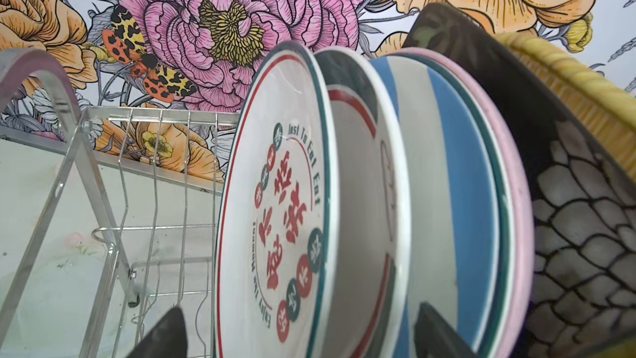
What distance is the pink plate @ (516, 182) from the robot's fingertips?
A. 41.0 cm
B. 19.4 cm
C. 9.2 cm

C

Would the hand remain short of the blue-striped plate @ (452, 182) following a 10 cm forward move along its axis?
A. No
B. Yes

A

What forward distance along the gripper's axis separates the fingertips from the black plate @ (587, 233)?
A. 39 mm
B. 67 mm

A

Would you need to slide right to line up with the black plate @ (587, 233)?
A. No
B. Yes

B

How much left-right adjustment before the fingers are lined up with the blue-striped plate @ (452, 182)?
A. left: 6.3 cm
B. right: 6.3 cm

B

